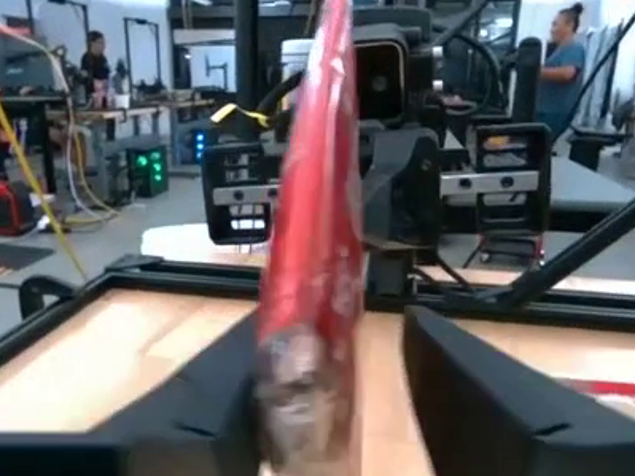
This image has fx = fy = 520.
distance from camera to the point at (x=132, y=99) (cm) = 503
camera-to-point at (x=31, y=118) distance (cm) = 436
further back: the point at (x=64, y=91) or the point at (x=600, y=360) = point at (x=64, y=91)
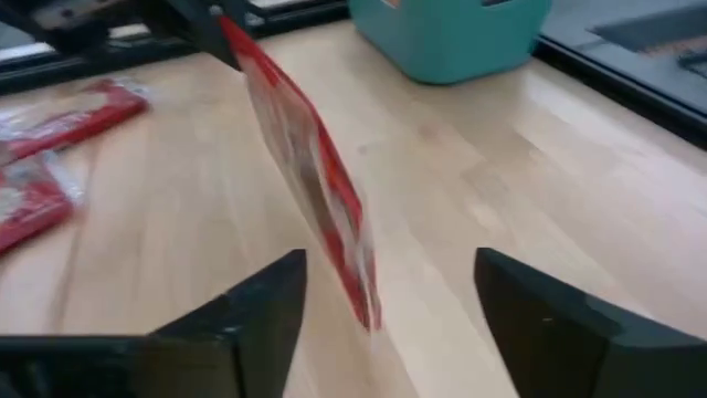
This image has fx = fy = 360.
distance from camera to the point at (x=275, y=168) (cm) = 31
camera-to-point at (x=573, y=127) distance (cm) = 32
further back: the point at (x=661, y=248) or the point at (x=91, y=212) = point at (x=91, y=212)
